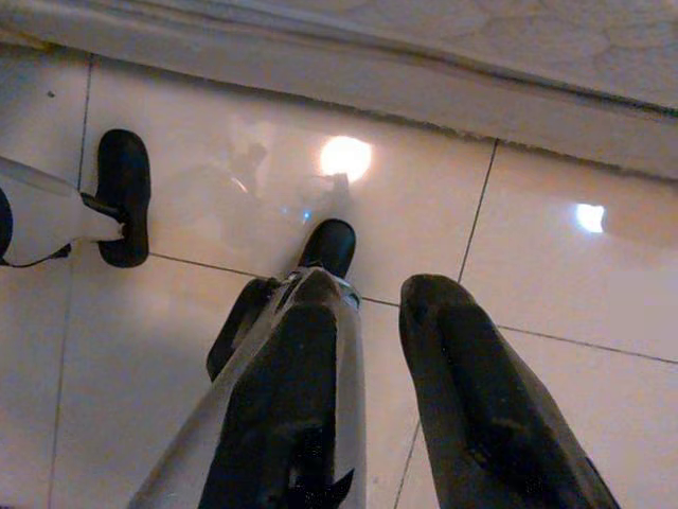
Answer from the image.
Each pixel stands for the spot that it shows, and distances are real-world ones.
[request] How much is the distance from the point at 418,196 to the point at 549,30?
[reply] 39.2 cm
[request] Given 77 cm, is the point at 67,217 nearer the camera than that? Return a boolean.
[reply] True
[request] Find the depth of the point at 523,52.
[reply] 24.4 cm
